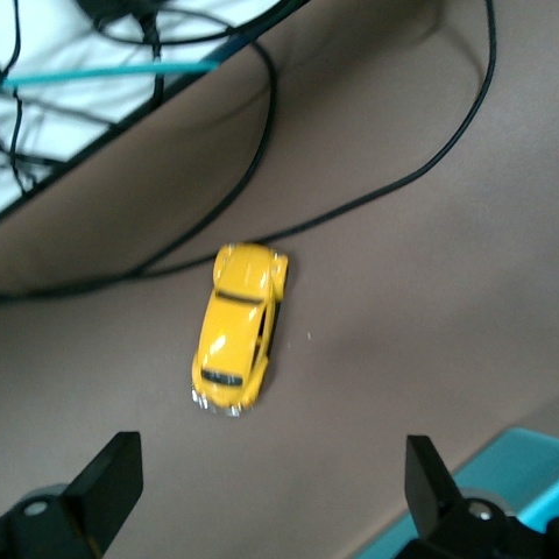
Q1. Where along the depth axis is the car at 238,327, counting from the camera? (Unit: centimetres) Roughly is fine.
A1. The depth of the car at 238,327 is 28 centimetres.

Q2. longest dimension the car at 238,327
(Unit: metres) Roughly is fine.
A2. The longest side of the car at 238,327 is approximately 0.11 metres.

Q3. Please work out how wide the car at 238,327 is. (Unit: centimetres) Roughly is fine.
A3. Width-wise, the car at 238,327 comes in at 5 centimetres.

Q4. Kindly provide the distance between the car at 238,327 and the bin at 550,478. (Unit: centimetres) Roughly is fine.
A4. The car at 238,327 and the bin at 550,478 are 19 centimetres apart.

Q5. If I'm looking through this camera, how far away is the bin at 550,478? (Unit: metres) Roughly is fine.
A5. The camera is separated from the bin at 550,478 by 0.21 metres.

